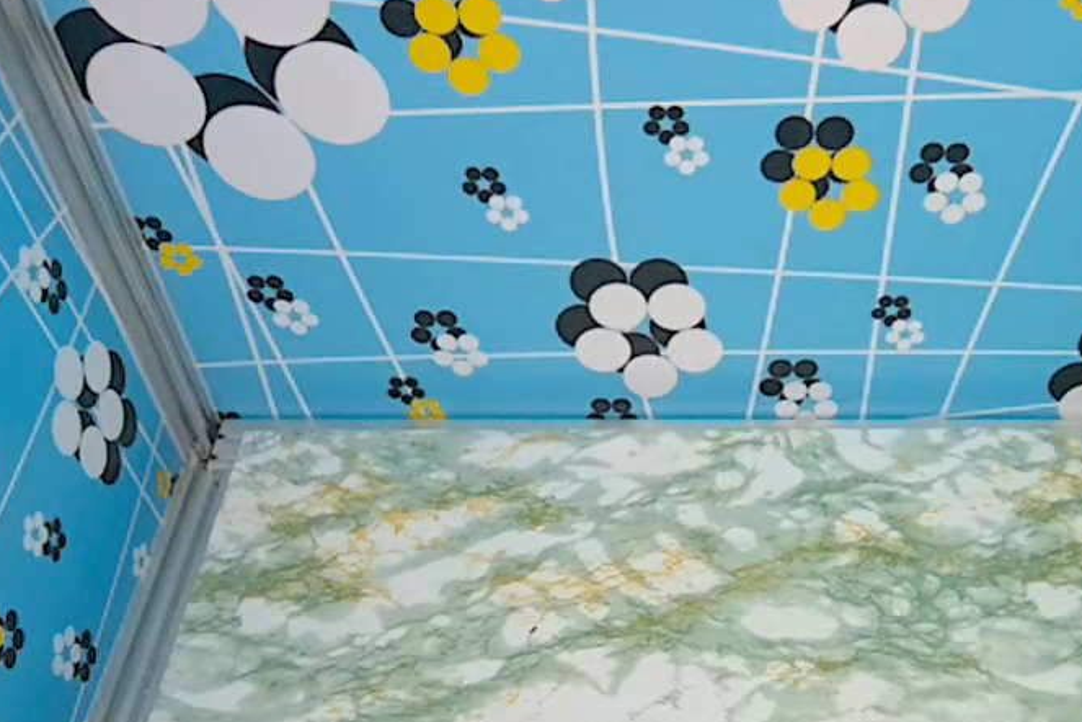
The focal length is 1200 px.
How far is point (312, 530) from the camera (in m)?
1.144
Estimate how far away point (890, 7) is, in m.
0.933
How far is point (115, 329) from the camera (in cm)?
110.9
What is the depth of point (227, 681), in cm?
104.0
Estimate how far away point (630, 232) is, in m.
1.101
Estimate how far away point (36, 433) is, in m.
0.989
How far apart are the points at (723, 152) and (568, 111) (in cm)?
13.6
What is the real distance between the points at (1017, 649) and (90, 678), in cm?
82.7
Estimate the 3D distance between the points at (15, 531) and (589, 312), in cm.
53.1
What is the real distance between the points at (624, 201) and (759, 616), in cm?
39.1
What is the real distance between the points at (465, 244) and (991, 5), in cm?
49.1
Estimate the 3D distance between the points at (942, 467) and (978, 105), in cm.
35.0
